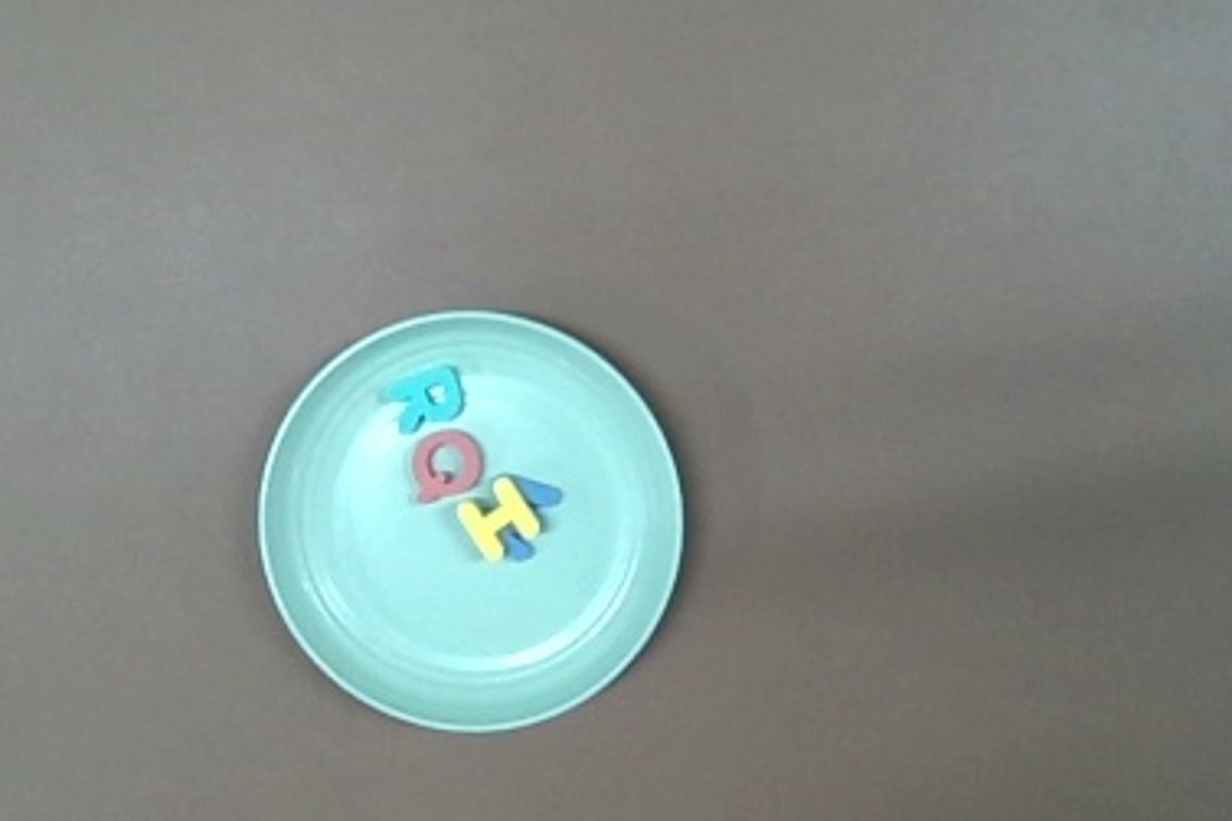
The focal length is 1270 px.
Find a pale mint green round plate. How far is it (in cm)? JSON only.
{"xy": [472, 596], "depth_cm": 61.8}
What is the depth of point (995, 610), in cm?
61.9
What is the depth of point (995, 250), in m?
0.603
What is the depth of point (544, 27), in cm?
59.7
